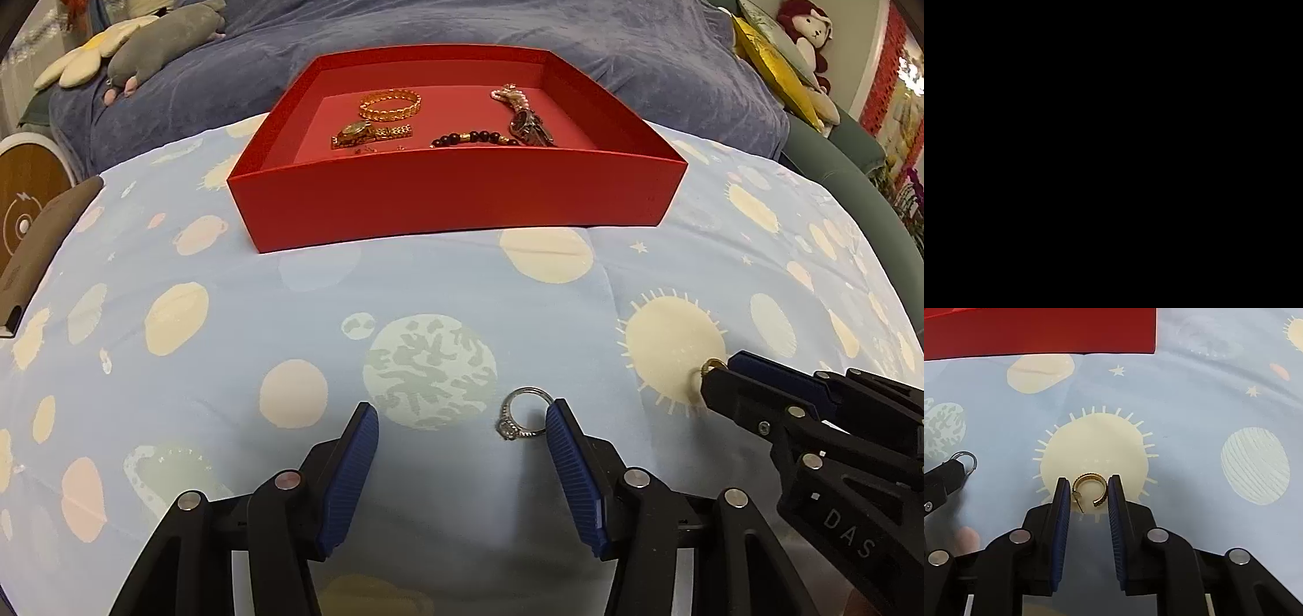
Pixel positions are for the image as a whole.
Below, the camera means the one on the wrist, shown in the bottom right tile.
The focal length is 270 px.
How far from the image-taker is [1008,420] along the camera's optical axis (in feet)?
0.544

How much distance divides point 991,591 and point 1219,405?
155mm

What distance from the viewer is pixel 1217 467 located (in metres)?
0.143

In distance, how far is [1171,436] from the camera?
153 millimetres

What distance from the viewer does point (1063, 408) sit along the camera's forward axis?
0.167 metres

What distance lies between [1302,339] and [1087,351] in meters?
0.197

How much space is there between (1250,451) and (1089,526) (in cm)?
9.9

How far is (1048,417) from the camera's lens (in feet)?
0.540

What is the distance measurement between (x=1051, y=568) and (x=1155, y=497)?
0.254 feet

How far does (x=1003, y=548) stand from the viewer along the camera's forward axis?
7.3 cm

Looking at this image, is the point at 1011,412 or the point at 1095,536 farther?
the point at 1011,412

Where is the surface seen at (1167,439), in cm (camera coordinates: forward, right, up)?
(15.2, 3.1, 1.2)

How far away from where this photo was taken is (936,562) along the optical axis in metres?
0.063

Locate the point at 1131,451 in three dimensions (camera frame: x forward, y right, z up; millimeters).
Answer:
(150, 10, 6)

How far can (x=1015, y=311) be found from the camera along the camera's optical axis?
6.05 inches

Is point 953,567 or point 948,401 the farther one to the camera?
point 948,401
